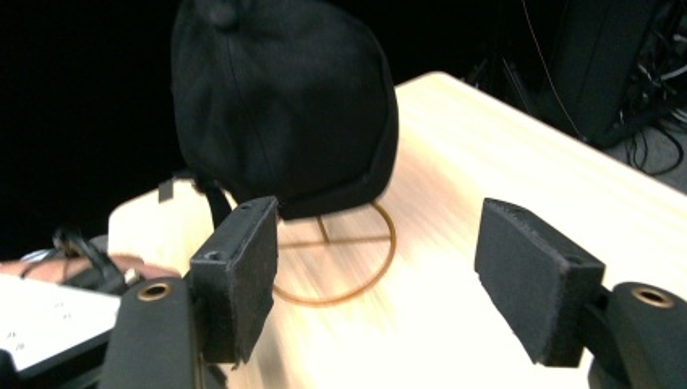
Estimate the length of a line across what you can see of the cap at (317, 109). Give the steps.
Real size: about 14.9 cm
Edge pixels: (174, 109), (396, 109)
Size in pixels = 396 - 174 = 222 px
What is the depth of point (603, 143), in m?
1.33
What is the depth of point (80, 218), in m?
1.16
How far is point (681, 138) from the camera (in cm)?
140.2
